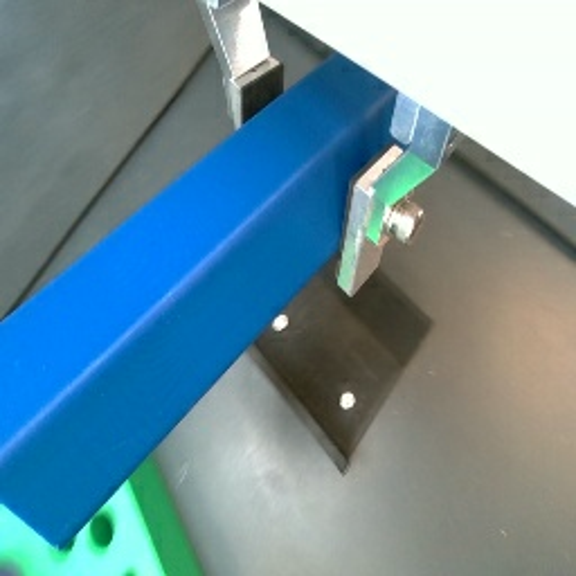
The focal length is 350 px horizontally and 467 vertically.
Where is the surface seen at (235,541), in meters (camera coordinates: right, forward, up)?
(-0.038, 0.290, -0.156)

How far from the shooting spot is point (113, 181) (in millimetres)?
389

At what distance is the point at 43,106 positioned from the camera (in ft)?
1.13

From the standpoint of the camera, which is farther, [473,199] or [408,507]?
[473,199]

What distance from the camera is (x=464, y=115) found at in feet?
0.22

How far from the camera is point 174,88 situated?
1.280 ft

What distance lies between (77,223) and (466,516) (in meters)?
0.43

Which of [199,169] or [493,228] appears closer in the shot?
[199,169]

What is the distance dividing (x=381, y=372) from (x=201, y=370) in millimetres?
211

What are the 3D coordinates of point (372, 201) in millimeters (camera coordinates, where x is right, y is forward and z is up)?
(30, 115, 22)

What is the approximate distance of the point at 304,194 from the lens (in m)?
0.12

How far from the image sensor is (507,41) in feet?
0.18

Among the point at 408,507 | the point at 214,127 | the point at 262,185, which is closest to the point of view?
the point at 262,185

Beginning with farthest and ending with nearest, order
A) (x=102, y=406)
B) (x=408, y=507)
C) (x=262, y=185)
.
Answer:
(x=408, y=507) > (x=262, y=185) > (x=102, y=406)

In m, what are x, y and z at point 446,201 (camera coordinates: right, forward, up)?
(0.151, 0.320, 0.061)

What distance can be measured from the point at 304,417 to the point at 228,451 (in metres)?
0.10

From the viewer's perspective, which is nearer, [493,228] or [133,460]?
[133,460]

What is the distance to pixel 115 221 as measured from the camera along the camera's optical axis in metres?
0.38

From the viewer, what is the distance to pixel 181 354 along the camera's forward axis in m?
0.10

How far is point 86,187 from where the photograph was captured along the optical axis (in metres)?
0.38

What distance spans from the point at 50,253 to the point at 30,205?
0.132 ft

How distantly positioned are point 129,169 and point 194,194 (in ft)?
1.05
